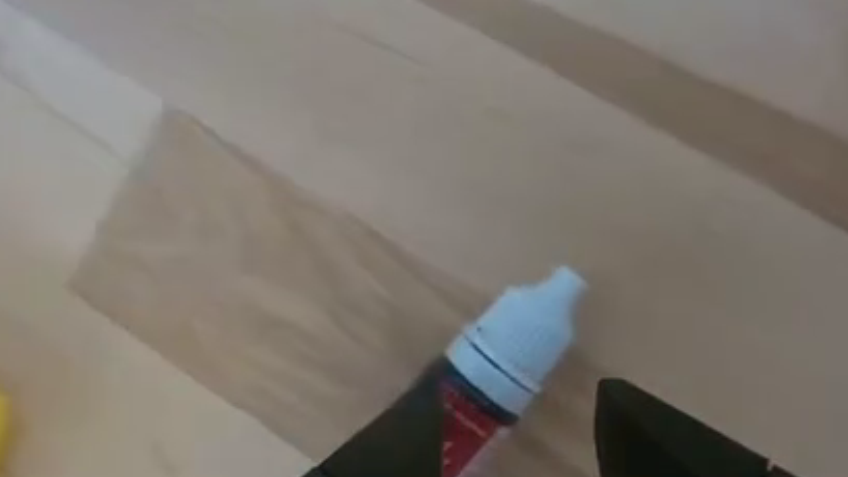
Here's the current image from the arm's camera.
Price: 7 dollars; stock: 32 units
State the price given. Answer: 7 dollars
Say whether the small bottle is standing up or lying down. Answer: lying down
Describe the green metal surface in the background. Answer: The surface isn't green metal; it's pale, wood-like and has light brown patches.
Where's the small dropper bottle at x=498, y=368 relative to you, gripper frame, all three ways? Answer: left by 0.4cm; up by 0.2cm; forward by 1.0cm
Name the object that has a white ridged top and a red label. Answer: a small dropper bottle
